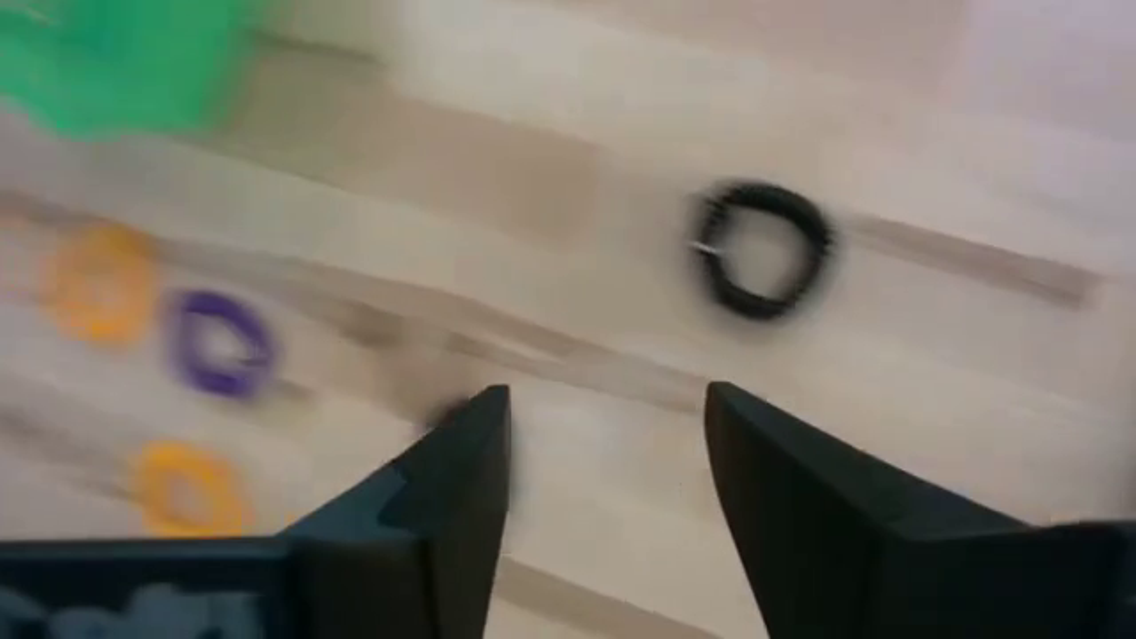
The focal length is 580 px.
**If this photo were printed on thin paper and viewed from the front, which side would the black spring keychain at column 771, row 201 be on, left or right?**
right

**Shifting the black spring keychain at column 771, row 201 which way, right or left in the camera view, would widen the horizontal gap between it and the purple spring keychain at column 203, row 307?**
right

